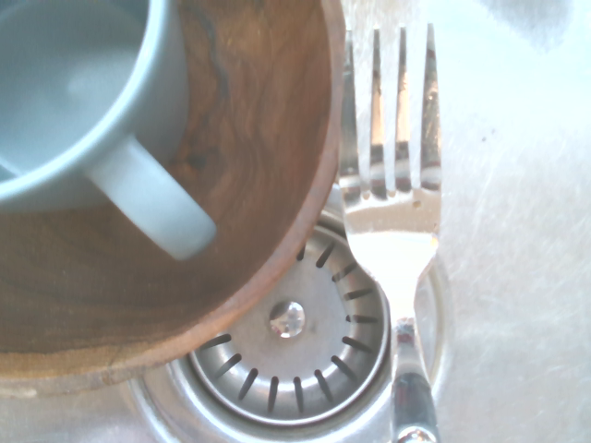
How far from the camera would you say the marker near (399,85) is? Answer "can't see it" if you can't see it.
can't see it
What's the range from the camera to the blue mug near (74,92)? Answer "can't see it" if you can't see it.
roughly 18.3 cm
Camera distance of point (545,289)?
roughly 20.5 cm
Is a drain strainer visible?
yes
